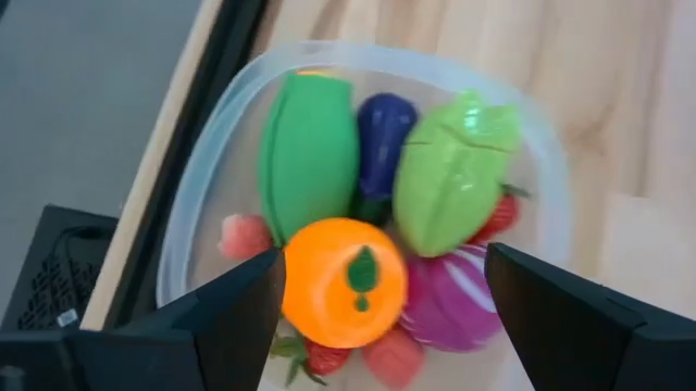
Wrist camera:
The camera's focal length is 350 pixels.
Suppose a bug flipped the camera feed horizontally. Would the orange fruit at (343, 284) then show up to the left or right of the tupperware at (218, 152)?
left
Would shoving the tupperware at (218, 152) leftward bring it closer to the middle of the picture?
no
